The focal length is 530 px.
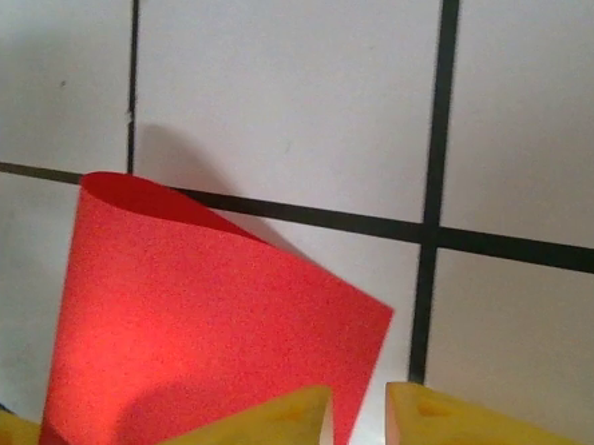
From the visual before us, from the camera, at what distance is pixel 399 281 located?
0.103 m

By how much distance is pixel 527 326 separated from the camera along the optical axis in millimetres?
87

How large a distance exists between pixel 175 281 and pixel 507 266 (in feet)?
0.260

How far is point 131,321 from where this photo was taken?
13.9 centimetres

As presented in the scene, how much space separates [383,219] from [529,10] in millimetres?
46

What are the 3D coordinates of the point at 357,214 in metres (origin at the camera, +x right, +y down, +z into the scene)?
(0.013, -0.002, 0.109)

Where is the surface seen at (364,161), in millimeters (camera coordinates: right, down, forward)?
(14, -13, 107)

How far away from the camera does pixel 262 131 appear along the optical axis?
0.126 m

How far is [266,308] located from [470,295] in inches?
1.94

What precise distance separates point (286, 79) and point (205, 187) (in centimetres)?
3.8

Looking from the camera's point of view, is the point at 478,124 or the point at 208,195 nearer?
the point at 478,124

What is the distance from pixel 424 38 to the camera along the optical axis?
0.319 feet

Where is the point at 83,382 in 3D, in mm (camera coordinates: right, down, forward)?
(-58, 44, 149)

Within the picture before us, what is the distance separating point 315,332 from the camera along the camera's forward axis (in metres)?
0.117

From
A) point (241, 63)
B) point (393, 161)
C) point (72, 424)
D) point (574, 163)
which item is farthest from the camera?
point (72, 424)

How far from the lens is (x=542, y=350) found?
86 millimetres

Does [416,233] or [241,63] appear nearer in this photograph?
[416,233]

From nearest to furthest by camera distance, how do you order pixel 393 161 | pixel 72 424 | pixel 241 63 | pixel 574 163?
pixel 574 163 → pixel 393 161 → pixel 241 63 → pixel 72 424

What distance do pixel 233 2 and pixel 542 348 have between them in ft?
0.343

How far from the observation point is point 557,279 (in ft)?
0.274

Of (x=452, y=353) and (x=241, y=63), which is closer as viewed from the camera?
(x=452, y=353)

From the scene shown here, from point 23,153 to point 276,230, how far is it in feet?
0.433

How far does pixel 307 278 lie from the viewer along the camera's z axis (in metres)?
0.118
